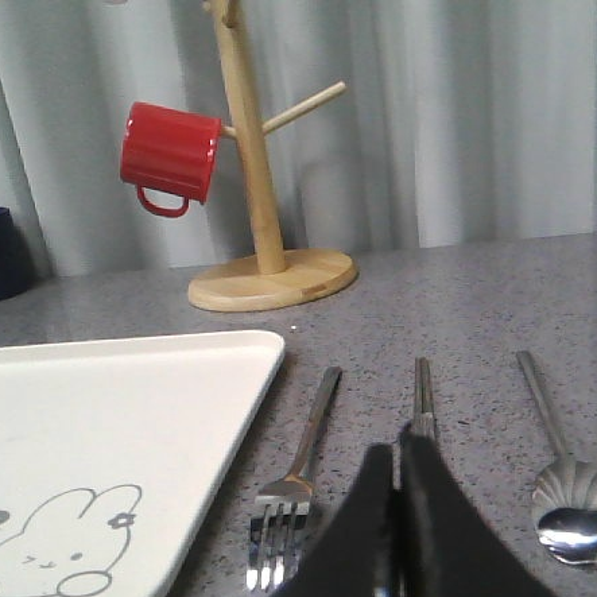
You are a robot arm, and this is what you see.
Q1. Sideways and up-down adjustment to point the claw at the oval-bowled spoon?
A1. Right by 6.9 centimeters / down by 9.2 centimeters.

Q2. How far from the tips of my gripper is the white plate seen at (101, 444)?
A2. 28.7 centimeters.

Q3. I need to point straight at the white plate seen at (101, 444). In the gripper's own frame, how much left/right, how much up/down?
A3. Left by 15.7 centimeters / down by 12.1 centimeters.

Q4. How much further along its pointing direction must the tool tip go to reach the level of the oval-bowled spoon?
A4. 11.5 centimeters.

